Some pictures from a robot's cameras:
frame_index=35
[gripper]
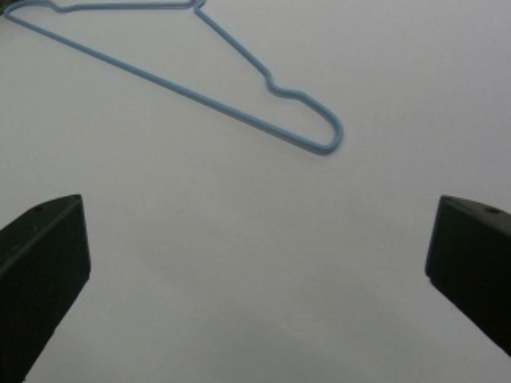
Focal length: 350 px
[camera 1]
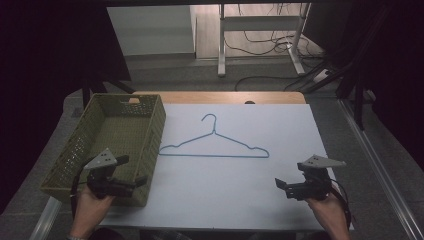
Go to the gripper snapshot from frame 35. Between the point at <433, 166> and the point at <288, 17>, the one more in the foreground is the point at <433, 166>.
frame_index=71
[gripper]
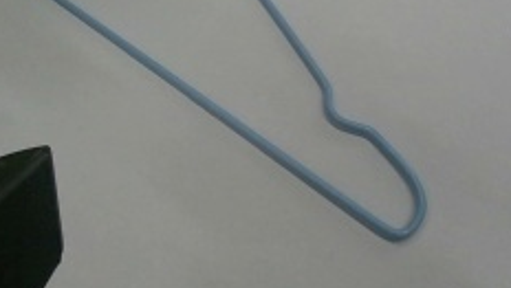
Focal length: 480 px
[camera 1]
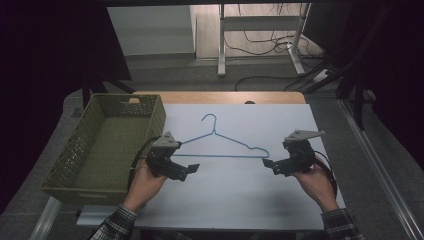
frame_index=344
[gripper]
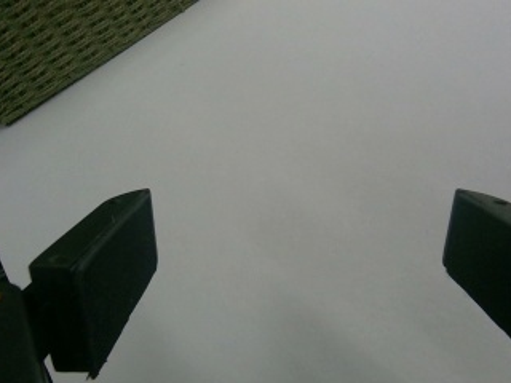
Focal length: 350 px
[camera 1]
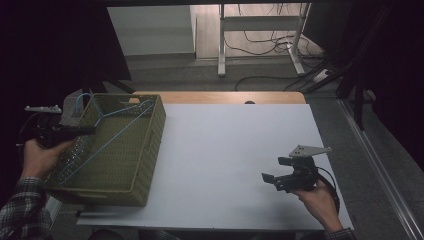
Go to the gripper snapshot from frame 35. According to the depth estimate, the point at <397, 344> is seventeen centimetres from the camera.
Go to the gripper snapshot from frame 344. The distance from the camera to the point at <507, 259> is seven centimetres.
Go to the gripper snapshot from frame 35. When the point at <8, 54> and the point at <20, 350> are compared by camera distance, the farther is the point at <8, 54>.
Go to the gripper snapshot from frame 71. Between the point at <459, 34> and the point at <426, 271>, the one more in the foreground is the point at <426, 271>.
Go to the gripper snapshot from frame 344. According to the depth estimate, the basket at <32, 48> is thirty-five centimetres from the camera.
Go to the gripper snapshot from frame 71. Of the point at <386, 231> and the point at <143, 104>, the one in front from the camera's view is the point at <386, 231>.
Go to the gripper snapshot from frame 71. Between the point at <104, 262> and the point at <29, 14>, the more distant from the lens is the point at <29, 14>.
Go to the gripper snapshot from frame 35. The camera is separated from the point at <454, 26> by thirty centimetres.
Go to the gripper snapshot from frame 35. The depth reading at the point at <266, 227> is twenty-one centimetres.
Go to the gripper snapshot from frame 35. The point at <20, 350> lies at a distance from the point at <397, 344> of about sixteen centimetres.
